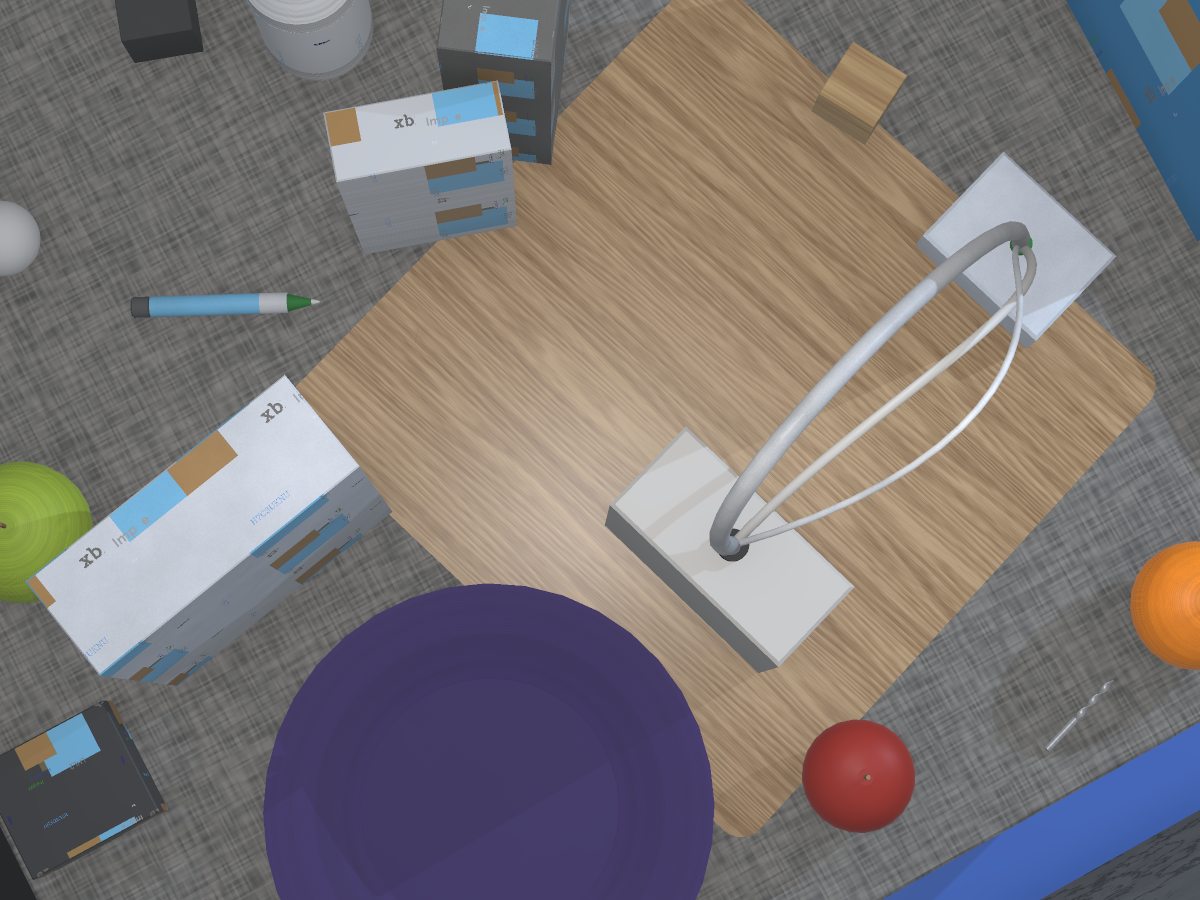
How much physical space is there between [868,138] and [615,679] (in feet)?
1.175

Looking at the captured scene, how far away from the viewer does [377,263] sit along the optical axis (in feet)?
4.255

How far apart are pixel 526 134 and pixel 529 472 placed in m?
0.197

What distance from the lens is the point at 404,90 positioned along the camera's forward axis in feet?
4.301

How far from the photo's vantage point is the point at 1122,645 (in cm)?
127.7

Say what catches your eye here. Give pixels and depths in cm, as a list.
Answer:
- box (424, 166): 113.0 cm
- cube (858, 92): 127.7 cm

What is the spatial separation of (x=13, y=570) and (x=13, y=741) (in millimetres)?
117

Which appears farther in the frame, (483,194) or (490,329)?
(490,329)

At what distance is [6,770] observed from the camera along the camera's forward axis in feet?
4.015

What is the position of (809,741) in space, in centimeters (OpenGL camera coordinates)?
(12.2, -17.0, -126.5)

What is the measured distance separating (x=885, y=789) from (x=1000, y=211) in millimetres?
345

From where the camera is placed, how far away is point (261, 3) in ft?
3.947

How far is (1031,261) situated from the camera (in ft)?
3.999

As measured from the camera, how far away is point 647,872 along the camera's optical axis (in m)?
1.243

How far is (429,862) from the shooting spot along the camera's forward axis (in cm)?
124.8

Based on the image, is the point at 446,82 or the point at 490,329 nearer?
the point at 446,82

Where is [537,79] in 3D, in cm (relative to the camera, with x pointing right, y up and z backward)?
(-3.3, 19.4, -113.8)

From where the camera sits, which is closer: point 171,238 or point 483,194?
point 483,194
